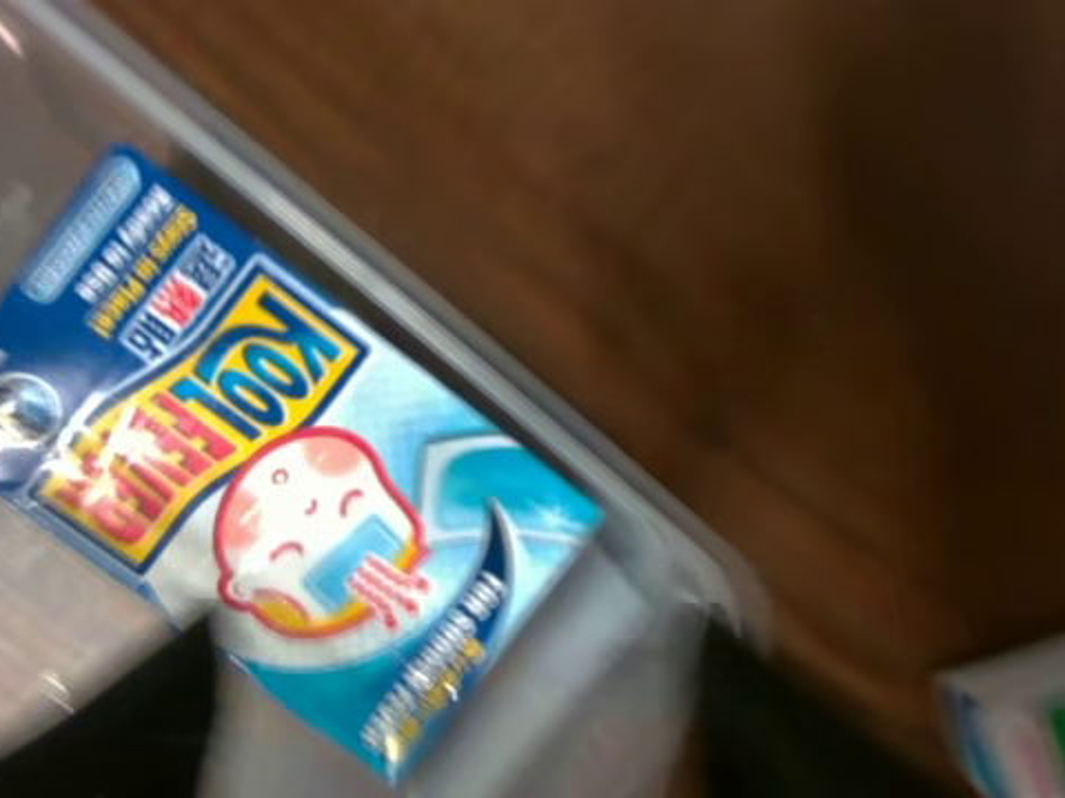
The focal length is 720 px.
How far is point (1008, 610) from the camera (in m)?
0.255
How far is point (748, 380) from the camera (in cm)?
24.1
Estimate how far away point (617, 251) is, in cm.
23.5
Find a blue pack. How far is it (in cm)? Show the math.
Location: (176, 402)
Edges: (16, 285), (502, 650)
Size in the image = sqrt((502 - 16)^2 + (650 - 285)^2) = 608 px
Real size: about 17.0 cm
Depth = focal length * real size / size in the image = 720 * 17.0 / 608 = 20.1 cm
